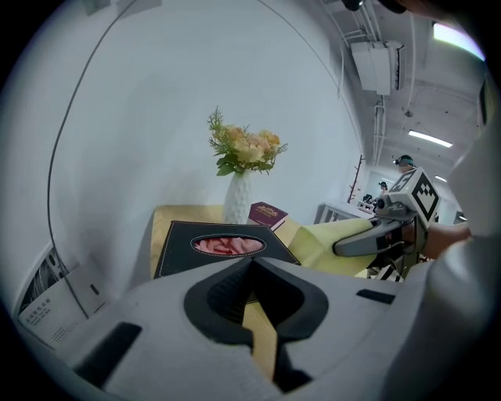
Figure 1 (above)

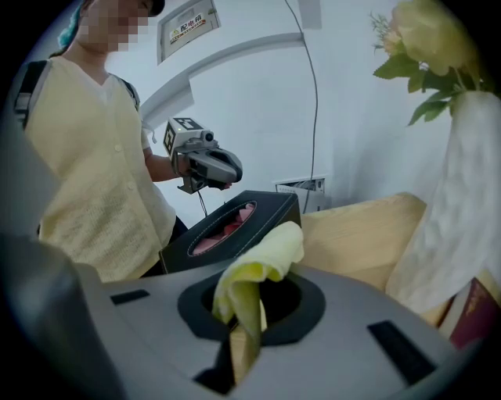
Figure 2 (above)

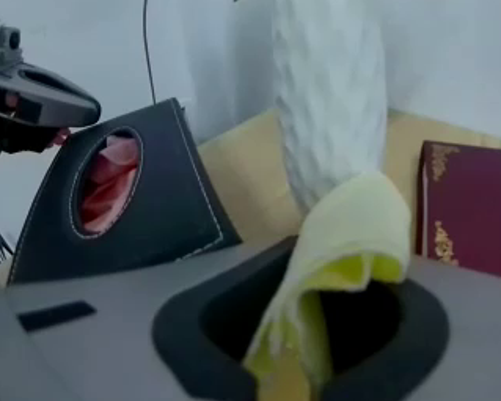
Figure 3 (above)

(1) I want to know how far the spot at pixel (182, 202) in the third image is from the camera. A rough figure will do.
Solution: 12cm.
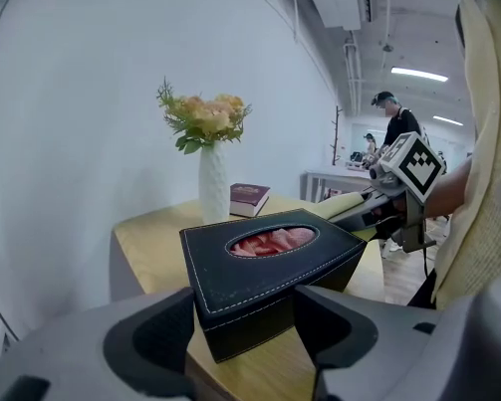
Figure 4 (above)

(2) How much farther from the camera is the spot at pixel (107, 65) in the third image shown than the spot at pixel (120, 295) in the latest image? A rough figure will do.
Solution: 18cm.
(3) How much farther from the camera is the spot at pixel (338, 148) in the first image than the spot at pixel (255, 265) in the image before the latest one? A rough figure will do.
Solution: 106cm.
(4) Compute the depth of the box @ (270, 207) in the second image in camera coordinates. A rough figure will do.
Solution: 17cm.
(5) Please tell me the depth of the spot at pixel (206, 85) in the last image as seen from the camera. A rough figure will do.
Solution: 50cm.
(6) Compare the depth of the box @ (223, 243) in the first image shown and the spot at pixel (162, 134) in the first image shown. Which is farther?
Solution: The spot at pixel (162, 134) in the first image shown.
